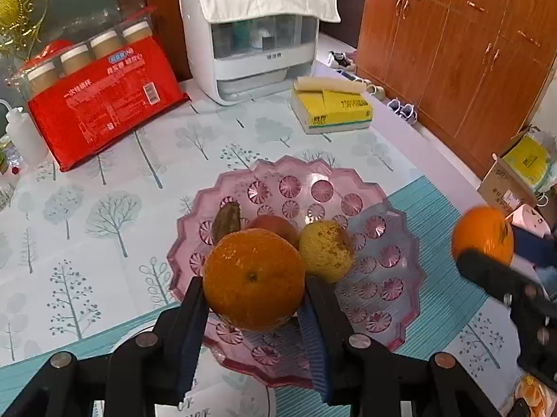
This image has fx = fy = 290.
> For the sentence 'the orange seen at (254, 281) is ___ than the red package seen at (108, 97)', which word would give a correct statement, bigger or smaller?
Smaller.
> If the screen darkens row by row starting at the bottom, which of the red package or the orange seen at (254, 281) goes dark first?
The orange.
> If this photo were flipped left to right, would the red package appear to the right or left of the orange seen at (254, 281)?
Right.
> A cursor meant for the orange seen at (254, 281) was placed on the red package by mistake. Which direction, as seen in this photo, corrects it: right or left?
Right.
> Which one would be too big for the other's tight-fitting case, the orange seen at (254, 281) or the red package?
The red package.
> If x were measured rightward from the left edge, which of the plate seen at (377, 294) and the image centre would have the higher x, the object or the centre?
The object.
